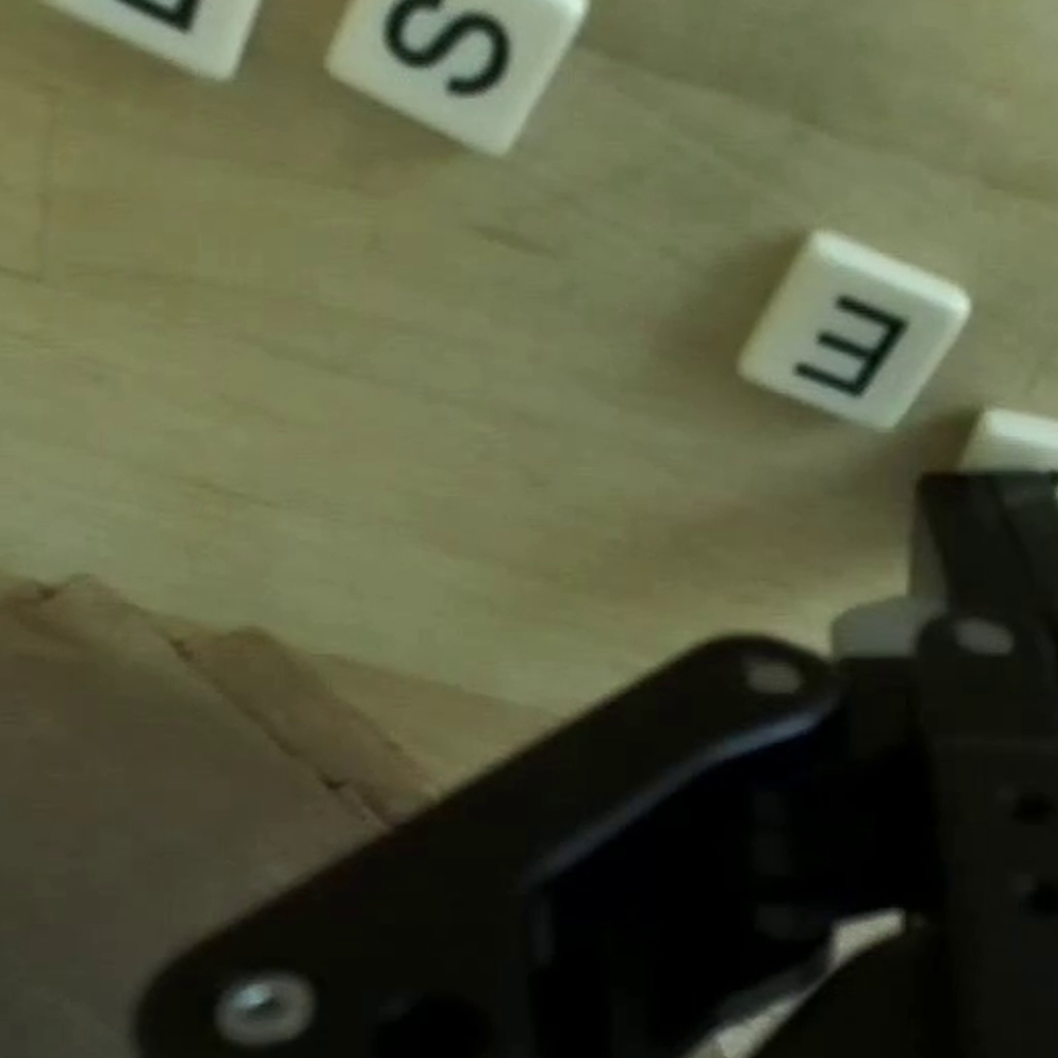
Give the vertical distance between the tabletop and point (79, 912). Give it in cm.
0.0
